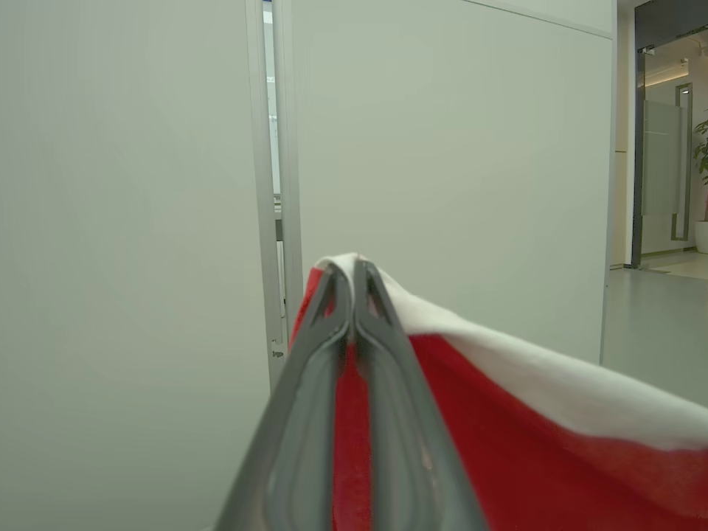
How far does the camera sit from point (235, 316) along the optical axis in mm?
700

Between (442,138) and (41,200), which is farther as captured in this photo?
(442,138)

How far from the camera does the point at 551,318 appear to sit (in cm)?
108.7

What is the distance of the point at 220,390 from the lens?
0.703 m

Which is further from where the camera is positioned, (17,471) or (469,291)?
(469,291)

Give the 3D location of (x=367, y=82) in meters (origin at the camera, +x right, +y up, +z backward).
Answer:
(0.030, 0.400, -0.777)

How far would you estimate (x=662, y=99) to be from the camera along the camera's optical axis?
3812mm

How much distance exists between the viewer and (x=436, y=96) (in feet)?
2.801

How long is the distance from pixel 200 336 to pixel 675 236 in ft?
17.389

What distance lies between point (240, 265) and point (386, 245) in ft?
1.076

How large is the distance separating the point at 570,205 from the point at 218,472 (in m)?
1.150

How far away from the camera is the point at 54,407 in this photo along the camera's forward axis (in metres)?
0.587

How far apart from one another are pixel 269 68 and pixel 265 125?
0.113 metres

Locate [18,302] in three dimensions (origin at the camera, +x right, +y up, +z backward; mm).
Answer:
(-544, -61, -549)

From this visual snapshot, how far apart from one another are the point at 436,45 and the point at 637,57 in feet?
14.328

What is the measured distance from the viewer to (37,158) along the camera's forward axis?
0.539m

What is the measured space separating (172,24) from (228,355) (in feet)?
2.019

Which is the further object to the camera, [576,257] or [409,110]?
[576,257]

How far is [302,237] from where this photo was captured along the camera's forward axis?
745 mm

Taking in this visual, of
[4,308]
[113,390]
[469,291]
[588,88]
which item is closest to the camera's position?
[4,308]

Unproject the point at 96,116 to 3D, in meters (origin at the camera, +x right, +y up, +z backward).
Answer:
(-0.430, 0.250, -0.568)

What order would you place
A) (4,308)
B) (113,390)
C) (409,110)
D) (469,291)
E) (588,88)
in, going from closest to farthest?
(4,308)
(113,390)
(409,110)
(469,291)
(588,88)

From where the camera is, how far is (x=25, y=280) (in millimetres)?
550
